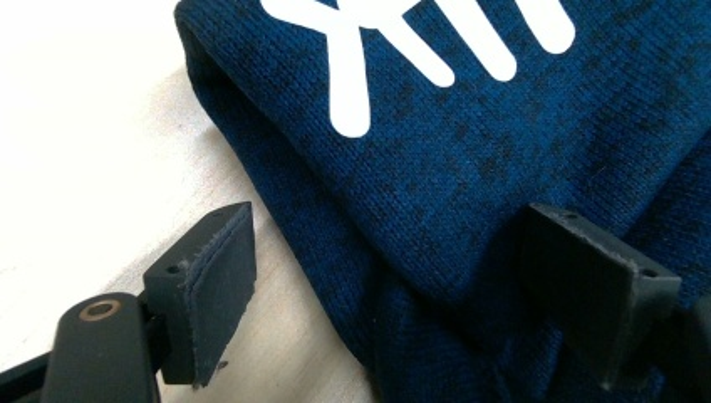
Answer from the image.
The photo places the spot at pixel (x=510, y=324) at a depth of 9.0 centimetres.
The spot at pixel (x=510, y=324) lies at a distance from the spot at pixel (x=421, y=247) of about 3.3 centimetres.
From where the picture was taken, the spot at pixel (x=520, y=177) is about 9.0 centimetres away.
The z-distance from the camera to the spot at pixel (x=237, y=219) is 8.4 centimetres.
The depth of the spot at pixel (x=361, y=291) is 9.2 centimetres.
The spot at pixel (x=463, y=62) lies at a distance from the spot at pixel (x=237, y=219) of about 6.6 centimetres.
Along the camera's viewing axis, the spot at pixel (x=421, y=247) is 8.1 centimetres out.
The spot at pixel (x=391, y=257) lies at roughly 8.1 centimetres from the camera.
